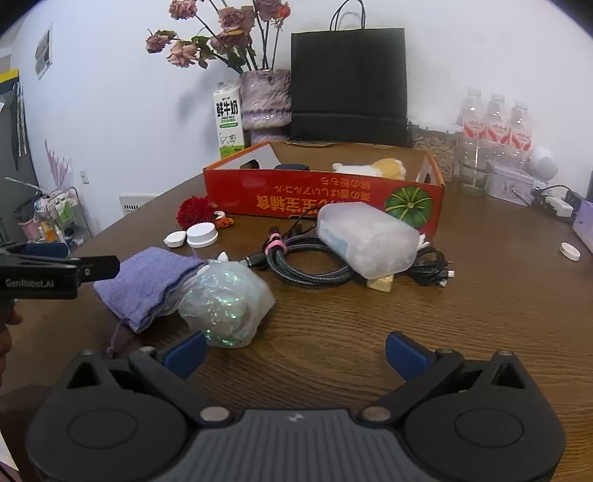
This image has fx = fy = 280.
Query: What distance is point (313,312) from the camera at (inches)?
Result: 8.9 inches
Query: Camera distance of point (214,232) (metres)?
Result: 0.330 metres
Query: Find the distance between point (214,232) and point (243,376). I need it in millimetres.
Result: 204 millimetres
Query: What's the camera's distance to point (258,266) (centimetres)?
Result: 27.5 centimetres
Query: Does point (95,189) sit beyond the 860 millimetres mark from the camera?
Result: yes
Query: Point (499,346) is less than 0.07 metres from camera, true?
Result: no
